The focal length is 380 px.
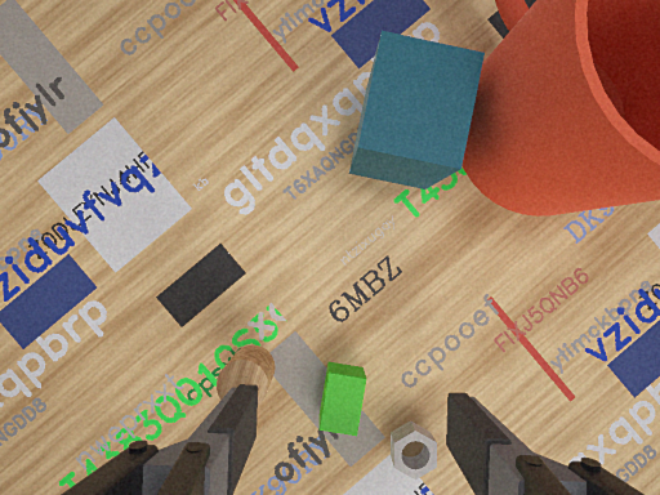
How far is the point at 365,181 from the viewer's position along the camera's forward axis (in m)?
0.182

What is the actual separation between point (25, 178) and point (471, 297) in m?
0.218

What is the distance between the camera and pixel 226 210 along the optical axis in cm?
18.1

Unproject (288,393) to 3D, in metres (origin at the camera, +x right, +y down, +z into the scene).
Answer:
(-0.020, 0.069, 0.181)

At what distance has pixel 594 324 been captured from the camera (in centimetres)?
18.4

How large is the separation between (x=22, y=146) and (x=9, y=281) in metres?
0.064

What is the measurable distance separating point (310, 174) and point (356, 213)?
2.9 centimetres

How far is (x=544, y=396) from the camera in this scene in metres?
0.183

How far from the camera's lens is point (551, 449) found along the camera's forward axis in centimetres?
18.3

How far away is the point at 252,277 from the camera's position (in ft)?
0.594

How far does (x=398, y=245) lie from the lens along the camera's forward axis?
0.598 feet

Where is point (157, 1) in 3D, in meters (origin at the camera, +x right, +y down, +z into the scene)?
(-0.081, -0.116, 0.181)

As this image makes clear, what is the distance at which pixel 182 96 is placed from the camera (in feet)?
0.593

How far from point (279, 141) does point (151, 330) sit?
10.8cm
